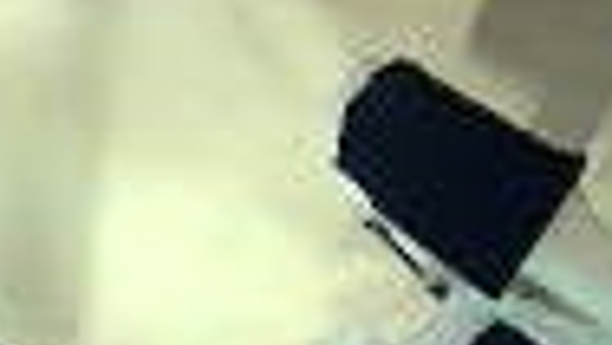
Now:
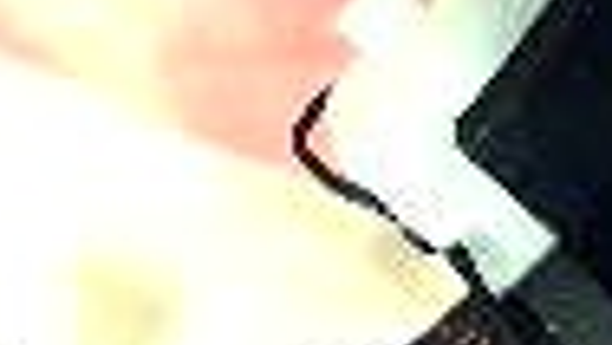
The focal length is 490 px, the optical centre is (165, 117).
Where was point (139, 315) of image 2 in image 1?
out of view
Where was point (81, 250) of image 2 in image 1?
out of view
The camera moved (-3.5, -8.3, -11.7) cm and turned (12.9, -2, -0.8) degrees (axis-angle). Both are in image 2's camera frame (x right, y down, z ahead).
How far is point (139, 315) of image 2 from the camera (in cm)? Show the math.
In image 1: out of view, so can't triangulate
Estimated depth ≈ 26.7 cm
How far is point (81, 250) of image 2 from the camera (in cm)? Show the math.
In image 1: out of view, so can't triangulate
Estimated depth ≈ 27.2 cm
